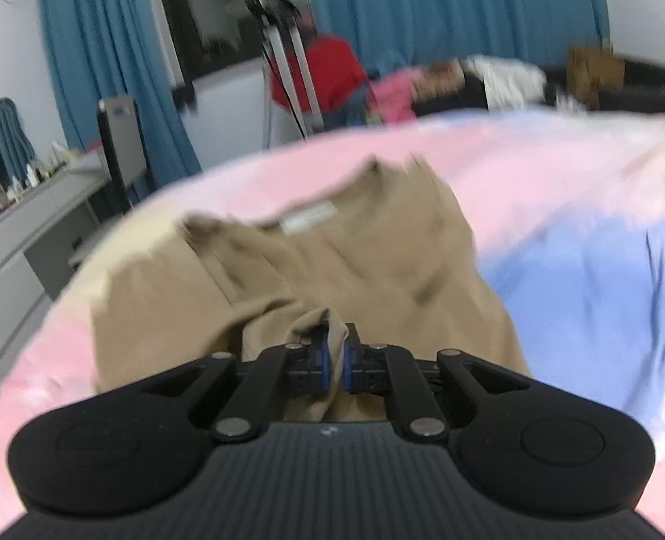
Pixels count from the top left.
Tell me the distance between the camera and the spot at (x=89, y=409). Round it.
approximately 5 centimeters

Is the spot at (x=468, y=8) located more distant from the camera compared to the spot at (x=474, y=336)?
yes

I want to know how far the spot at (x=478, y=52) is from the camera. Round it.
approximately 113 centimeters

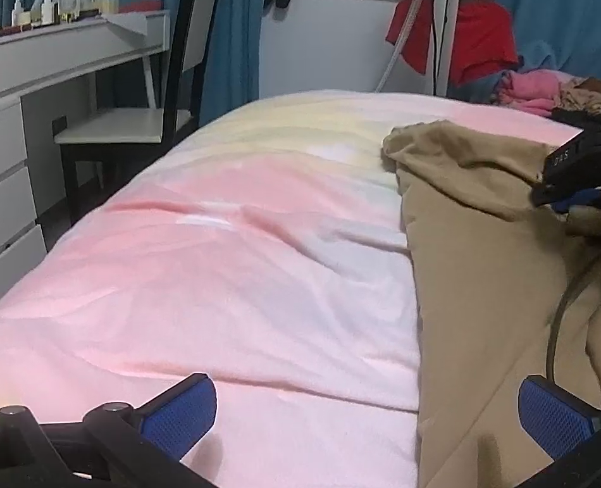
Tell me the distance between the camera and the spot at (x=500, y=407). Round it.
approximately 19 centimeters

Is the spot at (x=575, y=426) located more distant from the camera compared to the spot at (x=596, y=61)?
no

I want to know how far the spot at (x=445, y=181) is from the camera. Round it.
approximately 39 centimeters

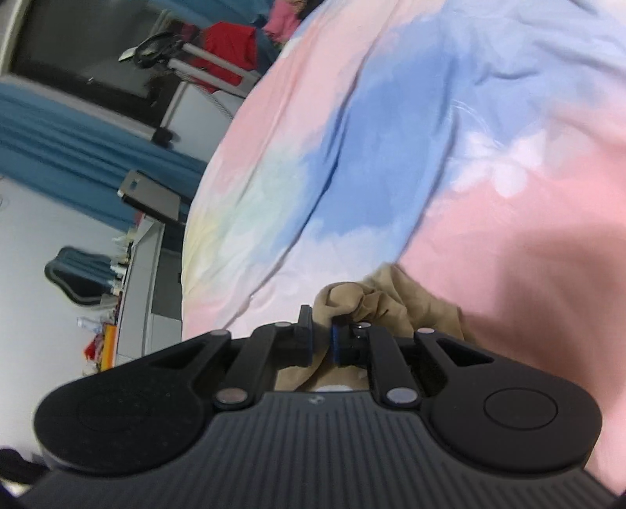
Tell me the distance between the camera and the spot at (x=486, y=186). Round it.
approximately 16 centimeters

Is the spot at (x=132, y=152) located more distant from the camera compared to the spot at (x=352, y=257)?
yes

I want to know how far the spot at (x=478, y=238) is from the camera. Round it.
approximately 15 centimeters

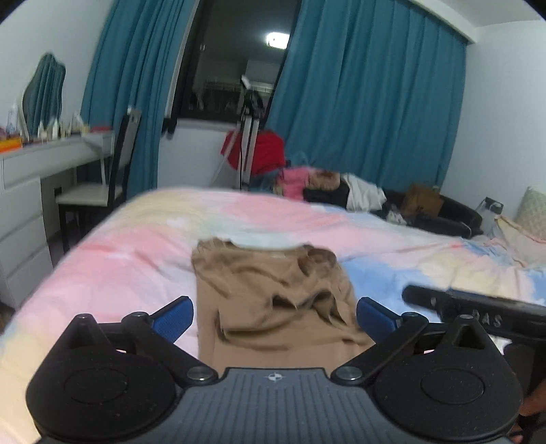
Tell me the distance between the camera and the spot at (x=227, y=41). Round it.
approximately 150 centimeters

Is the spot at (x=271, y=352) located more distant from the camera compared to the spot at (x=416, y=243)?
no

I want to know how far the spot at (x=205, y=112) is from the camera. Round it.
approximately 170 centimeters

